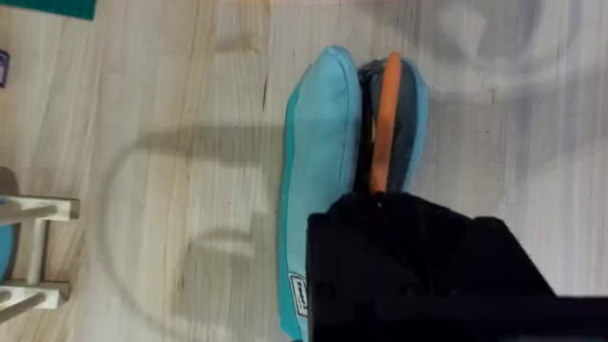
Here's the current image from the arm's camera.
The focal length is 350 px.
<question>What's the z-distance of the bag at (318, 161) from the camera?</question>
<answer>About 223 millimetres from the camera.</answer>
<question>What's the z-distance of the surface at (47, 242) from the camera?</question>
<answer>About 281 millimetres from the camera.</answer>
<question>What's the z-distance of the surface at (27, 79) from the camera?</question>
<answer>About 283 millimetres from the camera.</answer>
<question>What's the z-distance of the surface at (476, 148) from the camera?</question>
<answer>About 319 millimetres from the camera.</answer>
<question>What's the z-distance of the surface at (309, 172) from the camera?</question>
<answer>About 228 millimetres from the camera.</answer>
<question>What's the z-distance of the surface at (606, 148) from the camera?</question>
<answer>About 331 millimetres from the camera.</answer>
